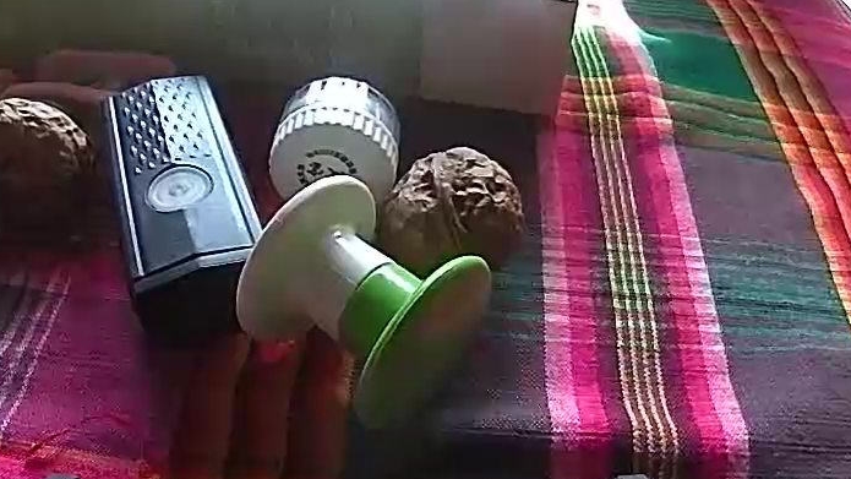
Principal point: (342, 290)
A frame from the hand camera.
Camera-frame coordinates of the black remote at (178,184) (x forward, y right, z down), in cm? 14.3, -3.2, -2.0
